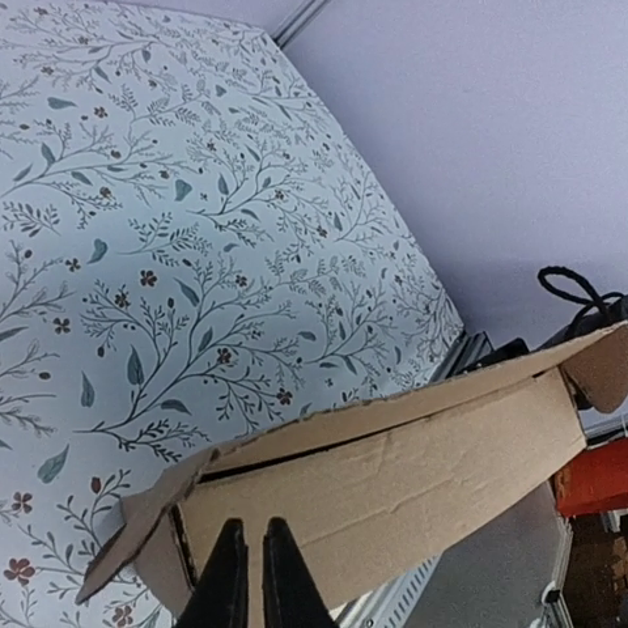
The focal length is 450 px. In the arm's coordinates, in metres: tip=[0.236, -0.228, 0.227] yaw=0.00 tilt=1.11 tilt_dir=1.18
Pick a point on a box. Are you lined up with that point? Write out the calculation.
Box: pixel (380, 483)
Spot straight below the gripper: (46, 528)
Error right in the picture ~ 0.081 m
Error up in the picture ~ 0.022 m
Picture right, in the arm's axes = (cos(yaw), sin(yaw)) = (cos(0.00), sin(0.00)) = (1.000, 0.000)
Picture up, in the arm's axes = (-sin(yaw), cos(yaw)) = (0.000, 1.000)
Move = error right * picture right + error up * picture up = 0.081 * (1.000, 0.000) + 0.022 * (0.000, 1.000) = (0.081, 0.022) m
Target = tip + move = (0.236, -0.228) + (0.081, 0.022) = (0.317, -0.206) m
Length of the move = sqrt(0.081**2 + 0.022**2) = 0.084 m
Lined up (within 0.02 m)? 0.084 >= 0.02, so no
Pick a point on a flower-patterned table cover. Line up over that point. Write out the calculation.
Flower-patterned table cover: pixel (123, 251)
Spot straight below the gripper: (46, 528)
Error right in the picture ~ 0.024 m
Error up in the picture ~ 0.233 m
Picture right, in the arm's axes = (cos(yaw), sin(yaw)) = (cos(0.00), sin(0.00)) = (1.000, 0.000)
Picture up, in the arm's axes = (-sin(yaw), cos(yaw)) = (0.000, 1.000)
Move = error right * picture right + error up * picture up = 0.024 * (1.000, 0.000) + 0.233 * (0.000, 1.000) = (0.024, 0.233) m
Target = tip + move = (0.236, -0.228) + (0.024, 0.233) = (0.260, 0.005) m
Length of the move = sqrt(0.024**2 + 0.233**2) = 0.234 m
Already lined up (within 0.02 m)? 0.234 >= 0.02, so no
